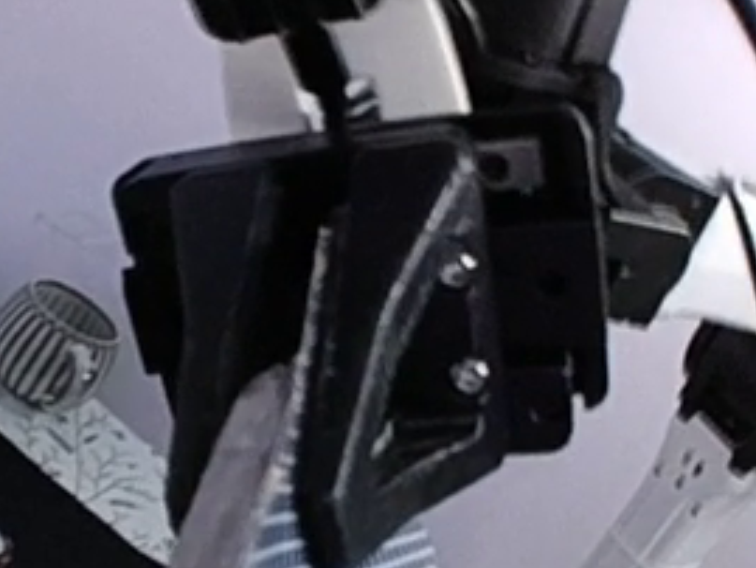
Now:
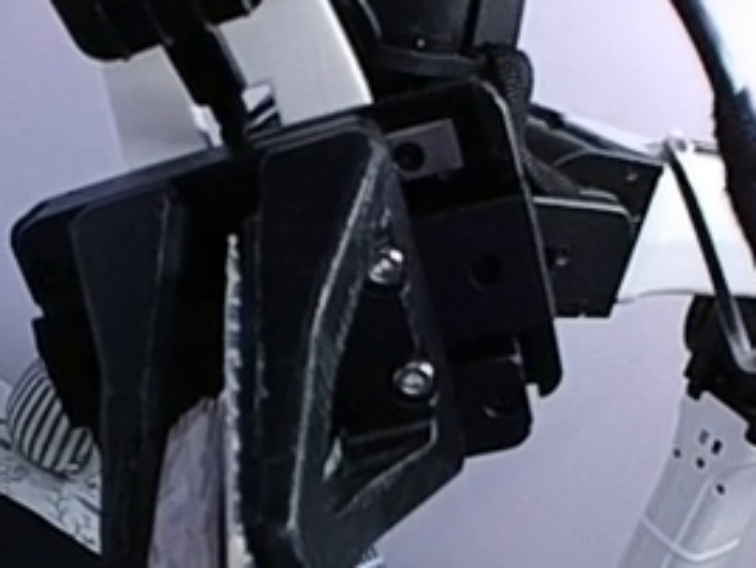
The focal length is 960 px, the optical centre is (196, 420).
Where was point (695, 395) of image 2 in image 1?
[684, 418]
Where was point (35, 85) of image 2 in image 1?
[60, 17]
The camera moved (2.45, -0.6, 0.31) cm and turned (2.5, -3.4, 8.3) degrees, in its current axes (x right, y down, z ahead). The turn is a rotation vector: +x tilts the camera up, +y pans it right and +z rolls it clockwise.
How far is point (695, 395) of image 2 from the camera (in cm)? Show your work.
Match in image 1: (684, 418)
Lens distortion: too large to triangulate
Depth by eye ≈ 46.8 cm
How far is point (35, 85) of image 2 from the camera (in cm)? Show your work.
Match in image 1: (60, 17)
Lens distortion: too large to triangulate
Depth by eye ≈ 87.1 cm
